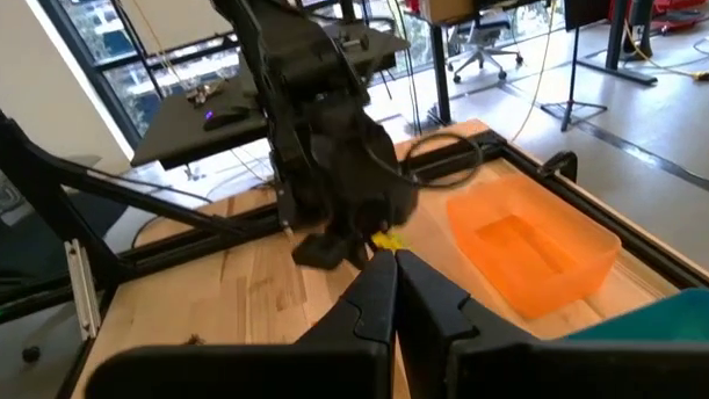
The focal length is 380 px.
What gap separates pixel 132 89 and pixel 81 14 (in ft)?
2.06

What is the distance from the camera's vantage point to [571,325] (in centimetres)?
40.3

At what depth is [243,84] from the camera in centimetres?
103.8

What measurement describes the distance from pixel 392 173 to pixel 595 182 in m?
2.00

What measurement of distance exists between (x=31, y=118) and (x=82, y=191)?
3262 millimetres

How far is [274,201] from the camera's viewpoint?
2.498 ft

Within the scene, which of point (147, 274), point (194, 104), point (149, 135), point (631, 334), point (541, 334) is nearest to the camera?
point (631, 334)

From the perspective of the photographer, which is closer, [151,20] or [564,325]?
[564,325]

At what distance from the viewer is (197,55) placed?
9.786 feet

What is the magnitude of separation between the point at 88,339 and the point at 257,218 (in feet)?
1.03

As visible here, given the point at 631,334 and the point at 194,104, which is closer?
the point at 631,334

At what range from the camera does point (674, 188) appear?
175.3 centimetres

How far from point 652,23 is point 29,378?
16.470 feet

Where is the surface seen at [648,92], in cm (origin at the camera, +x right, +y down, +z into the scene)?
(205.4, -75.1, 256.3)

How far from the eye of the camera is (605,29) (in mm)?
3593

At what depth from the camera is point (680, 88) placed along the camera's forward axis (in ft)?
8.22

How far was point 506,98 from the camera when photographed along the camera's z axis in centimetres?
299.2

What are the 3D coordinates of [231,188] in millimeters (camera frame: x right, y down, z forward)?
(-880, -79, 2717)

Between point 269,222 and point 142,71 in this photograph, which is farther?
point 142,71

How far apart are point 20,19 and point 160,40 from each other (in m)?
1.00

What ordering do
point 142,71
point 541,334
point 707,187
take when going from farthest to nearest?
point 142,71 > point 707,187 > point 541,334

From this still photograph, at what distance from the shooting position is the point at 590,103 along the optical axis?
8.494 ft

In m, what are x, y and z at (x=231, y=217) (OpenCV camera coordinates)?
(-0.237, 0.035, 0.731)
